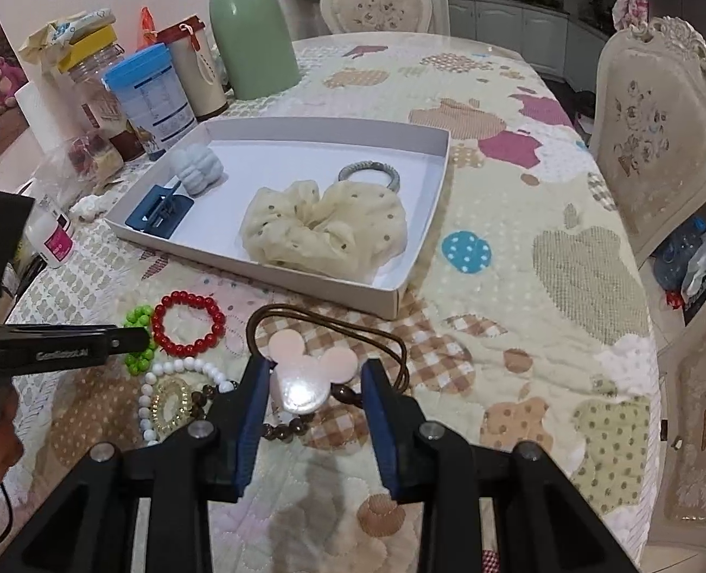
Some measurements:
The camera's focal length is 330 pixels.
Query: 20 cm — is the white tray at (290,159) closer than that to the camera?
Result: No
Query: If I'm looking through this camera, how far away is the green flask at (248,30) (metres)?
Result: 0.406 m
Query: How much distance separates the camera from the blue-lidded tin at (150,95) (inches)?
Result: 13.5 in
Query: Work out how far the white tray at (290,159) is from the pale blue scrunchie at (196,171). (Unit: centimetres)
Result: 10.7 cm
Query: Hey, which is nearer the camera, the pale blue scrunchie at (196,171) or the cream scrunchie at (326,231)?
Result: The cream scrunchie
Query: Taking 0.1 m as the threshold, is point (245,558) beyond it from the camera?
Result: Yes
